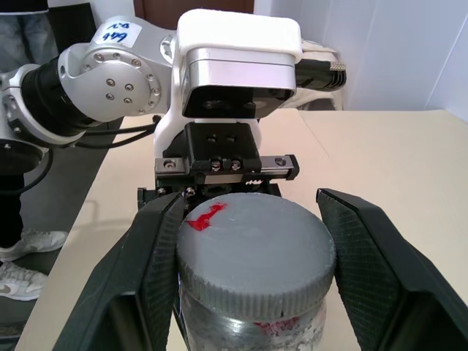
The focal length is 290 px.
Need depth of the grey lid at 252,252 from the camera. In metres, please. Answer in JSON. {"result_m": 0.079}
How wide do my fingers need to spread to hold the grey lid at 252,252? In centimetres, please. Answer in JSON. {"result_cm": 4.3}
